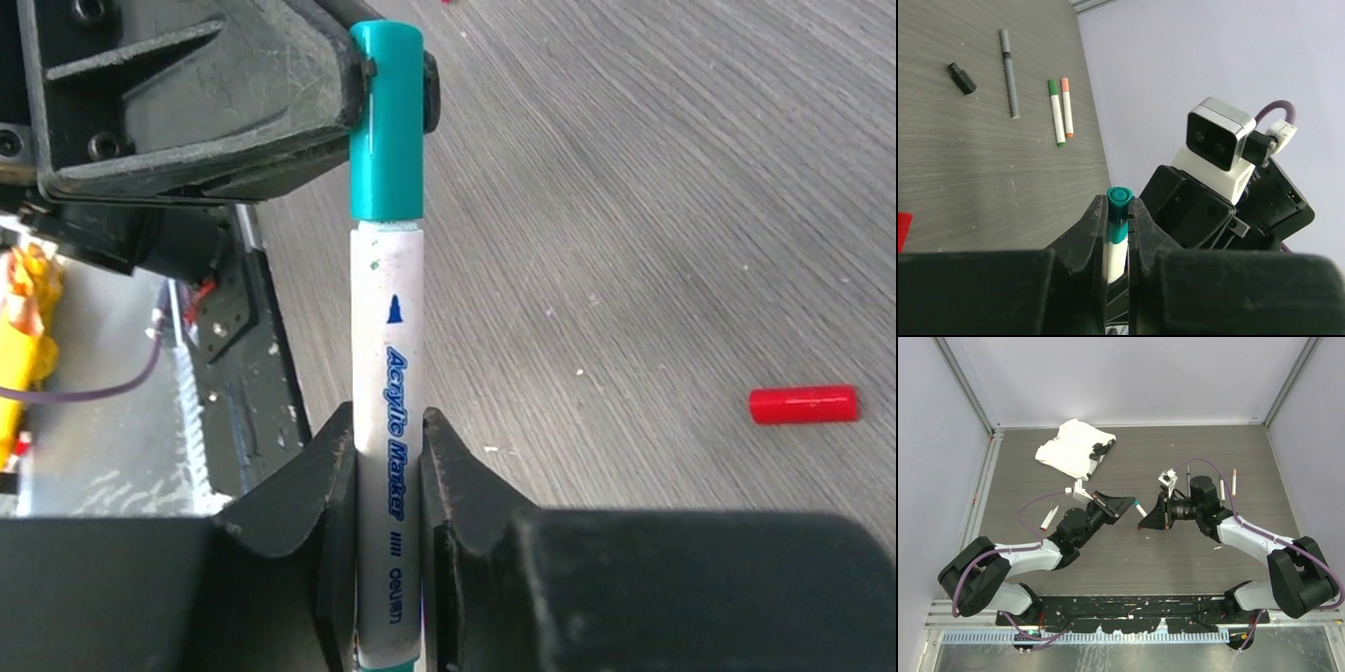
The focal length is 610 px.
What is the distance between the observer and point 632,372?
262mm

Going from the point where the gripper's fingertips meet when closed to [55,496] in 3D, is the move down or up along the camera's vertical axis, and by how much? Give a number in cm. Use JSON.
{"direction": "down", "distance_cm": 15.6}

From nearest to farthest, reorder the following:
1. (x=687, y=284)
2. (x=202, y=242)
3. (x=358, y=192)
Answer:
(x=358, y=192) → (x=687, y=284) → (x=202, y=242)

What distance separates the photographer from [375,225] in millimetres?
100

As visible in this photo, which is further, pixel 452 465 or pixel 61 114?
pixel 61 114

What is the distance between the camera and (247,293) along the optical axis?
18.00 inches

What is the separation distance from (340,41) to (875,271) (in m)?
0.21

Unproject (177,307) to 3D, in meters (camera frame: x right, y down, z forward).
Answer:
(-0.250, -0.026, 0.540)

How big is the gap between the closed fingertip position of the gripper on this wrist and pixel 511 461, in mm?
151

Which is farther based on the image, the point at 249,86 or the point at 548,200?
the point at 548,200

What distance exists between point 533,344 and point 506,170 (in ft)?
0.34

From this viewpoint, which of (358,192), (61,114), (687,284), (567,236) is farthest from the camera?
(567,236)

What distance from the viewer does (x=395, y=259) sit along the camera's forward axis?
0.10 metres

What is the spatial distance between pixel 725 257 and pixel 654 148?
64 mm

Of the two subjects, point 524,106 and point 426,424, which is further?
point 524,106

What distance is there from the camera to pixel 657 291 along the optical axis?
0.26 m

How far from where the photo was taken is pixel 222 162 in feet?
0.37

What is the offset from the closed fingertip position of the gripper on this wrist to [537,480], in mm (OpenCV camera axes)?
(55, 46, 128)

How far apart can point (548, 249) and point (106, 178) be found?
0.22 meters

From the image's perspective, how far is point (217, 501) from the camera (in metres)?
0.42

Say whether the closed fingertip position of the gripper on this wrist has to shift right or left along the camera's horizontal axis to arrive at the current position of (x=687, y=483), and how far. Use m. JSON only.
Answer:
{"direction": "right", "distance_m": 0.106}

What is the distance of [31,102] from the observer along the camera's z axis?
0.13 metres

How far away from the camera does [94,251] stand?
41.2 centimetres

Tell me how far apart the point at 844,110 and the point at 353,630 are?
0.821 ft

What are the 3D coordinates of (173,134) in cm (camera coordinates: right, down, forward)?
(-5.6, -4.1, 11.9)

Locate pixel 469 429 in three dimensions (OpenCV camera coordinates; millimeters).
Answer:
(10, 47, 307)

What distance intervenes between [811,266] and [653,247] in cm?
6.1
